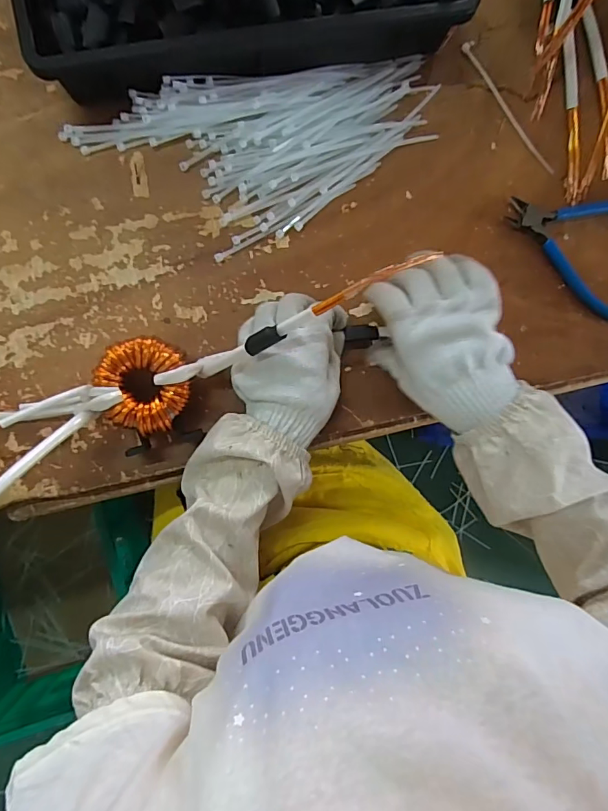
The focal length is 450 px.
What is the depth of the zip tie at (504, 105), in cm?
43.4
